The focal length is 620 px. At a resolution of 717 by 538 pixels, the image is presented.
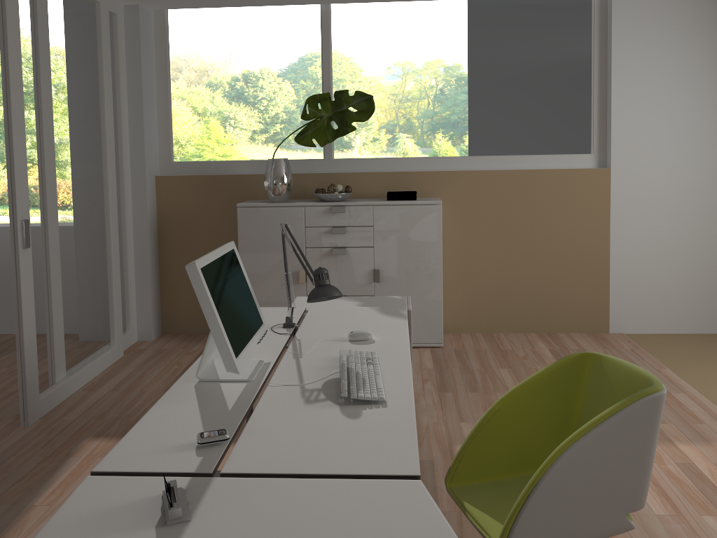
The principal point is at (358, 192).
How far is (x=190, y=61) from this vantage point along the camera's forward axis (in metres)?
5.04

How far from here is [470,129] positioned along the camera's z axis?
494 cm

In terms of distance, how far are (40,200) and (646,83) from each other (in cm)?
430

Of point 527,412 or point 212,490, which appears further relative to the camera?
point 527,412

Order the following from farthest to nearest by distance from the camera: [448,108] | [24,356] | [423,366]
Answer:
[448,108]
[423,366]
[24,356]

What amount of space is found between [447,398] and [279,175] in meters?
2.00

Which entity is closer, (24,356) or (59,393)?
(24,356)

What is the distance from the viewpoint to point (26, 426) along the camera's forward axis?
3.36 meters

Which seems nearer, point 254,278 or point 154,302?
point 254,278

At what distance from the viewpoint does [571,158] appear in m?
4.89

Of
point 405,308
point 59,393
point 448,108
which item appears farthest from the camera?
point 448,108

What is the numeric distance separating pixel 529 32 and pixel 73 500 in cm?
446

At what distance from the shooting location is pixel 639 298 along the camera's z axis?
4.84m

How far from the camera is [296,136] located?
15.6 feet

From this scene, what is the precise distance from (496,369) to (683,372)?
1193 millimetres

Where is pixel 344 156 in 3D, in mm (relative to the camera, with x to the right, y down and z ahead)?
(-111, -294, 5013)

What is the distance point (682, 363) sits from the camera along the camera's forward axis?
4.17 meters

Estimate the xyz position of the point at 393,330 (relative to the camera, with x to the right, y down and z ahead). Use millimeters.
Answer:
(151, 590, 2633)

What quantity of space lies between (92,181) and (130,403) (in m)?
1.48

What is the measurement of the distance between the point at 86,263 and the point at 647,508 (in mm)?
3442

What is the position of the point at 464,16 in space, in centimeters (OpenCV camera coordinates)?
(84, -140, 488)

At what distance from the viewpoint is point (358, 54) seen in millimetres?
4951

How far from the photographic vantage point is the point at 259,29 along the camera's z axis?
4986 millimetres
